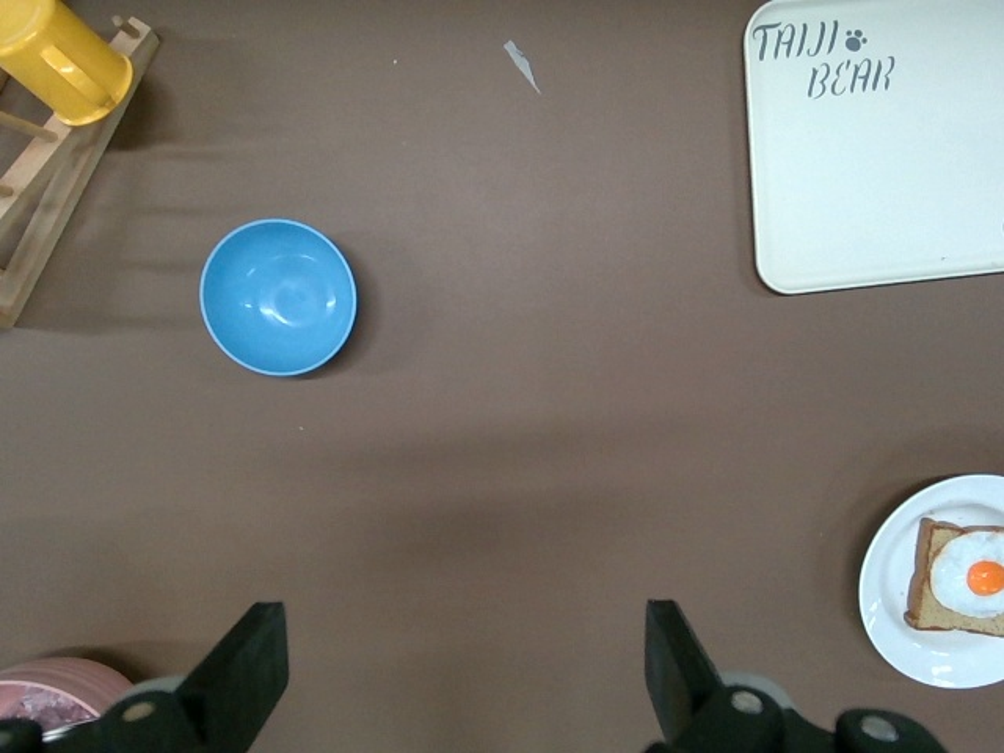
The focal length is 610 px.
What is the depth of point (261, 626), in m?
0.135
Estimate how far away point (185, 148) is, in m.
0.552
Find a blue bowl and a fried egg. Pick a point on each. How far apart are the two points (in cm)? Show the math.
Blue bowl: at (276, 291), depth ≈ 55.8 cm
Fried egg: at (967, 571), depth ≈ 58.7 cm
Difference across the image ≈ 71.2 cm
Depth difference = 58.7 − 55.8 = 2.9 cm
Distance = √(difference across the image² + depth difference²) = √(71.2² + 2.9²) = 71.3 cm
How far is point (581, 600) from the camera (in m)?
0.610
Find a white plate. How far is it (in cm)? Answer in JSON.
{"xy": [935, 658], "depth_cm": 60.6}
